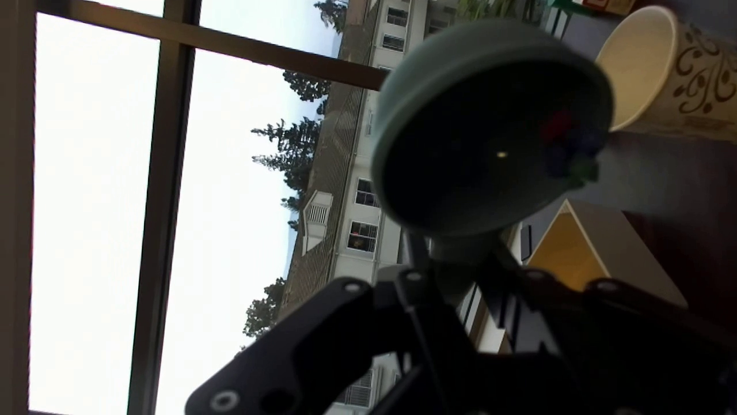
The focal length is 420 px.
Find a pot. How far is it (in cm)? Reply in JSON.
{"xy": [490, 143], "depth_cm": 12.4}
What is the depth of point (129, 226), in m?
0.93
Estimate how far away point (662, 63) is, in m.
0.30
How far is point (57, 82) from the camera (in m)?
0.85
